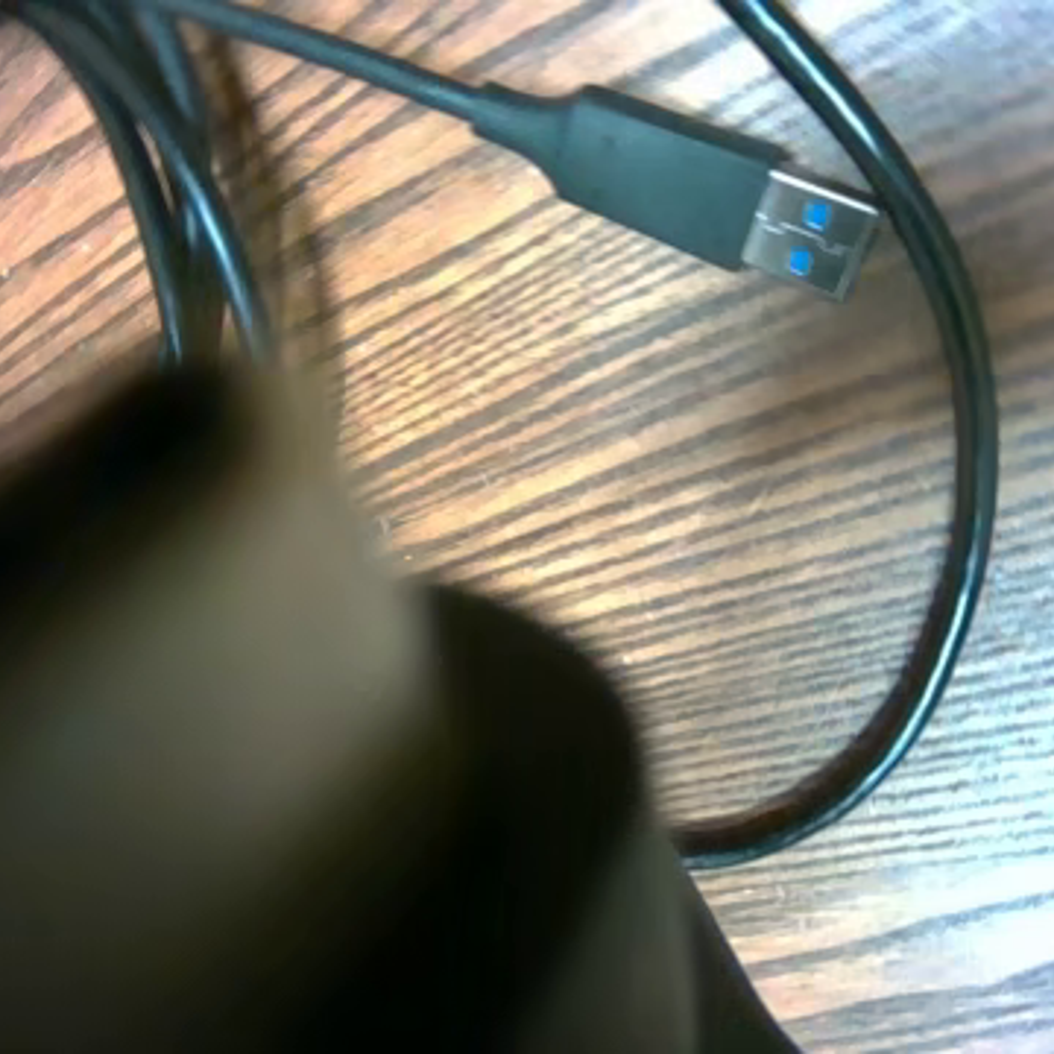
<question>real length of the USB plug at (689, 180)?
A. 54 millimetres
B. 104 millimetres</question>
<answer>A. 54 millimetres</answer>
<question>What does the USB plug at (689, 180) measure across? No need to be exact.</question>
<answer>14 millimetres</answer>
